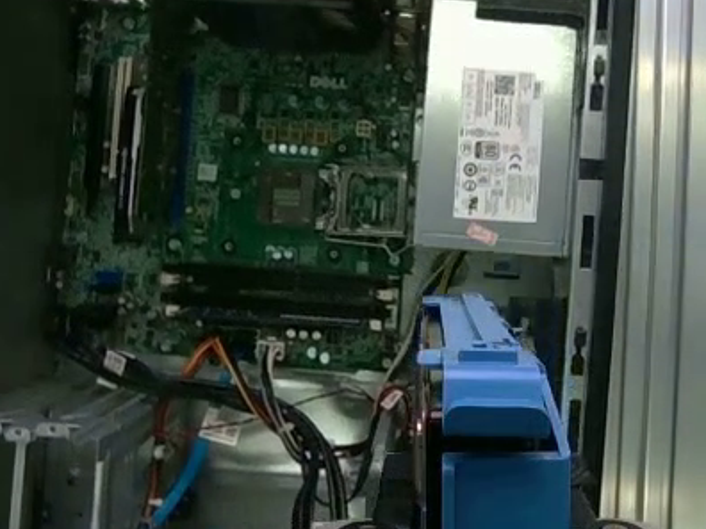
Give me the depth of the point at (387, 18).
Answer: 42.1 cm.
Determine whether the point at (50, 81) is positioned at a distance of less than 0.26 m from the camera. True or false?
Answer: False.
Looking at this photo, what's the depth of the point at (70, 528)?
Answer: 53.7 cm.
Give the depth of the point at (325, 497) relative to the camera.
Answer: 43.7 cm.
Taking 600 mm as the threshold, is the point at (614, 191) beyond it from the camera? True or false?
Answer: False.
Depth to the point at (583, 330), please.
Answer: 34.1 cm.
